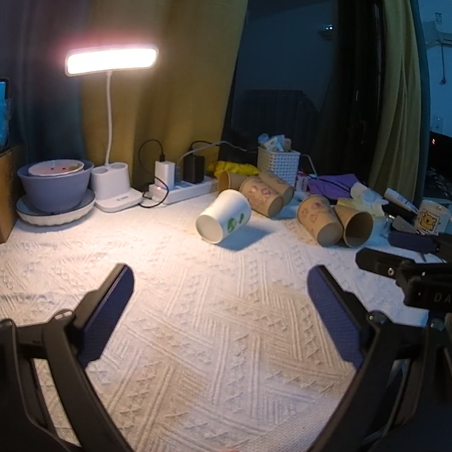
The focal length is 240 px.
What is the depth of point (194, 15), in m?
0.43
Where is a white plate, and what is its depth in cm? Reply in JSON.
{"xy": [65, 166], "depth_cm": 43.6}
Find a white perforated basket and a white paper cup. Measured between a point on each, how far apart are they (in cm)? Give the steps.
White perforated basket: pixel (283, 164), depth ≈ 65.0 cm
White paper cup: pixel (230, 211), depth ≈ 38.4 cm
Offset across the image ≈ 20.8 cm
Depth offset = 65.0 - 38.4 = 26.6 cm
Straight-line distance = √(offset across the image² + depth offset²) = √(20.8² + 26.6²) = 33.8 cm
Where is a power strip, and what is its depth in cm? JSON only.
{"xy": [184, 190], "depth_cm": 55.4}
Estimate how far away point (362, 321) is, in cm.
6.6
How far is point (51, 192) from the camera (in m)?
0.34
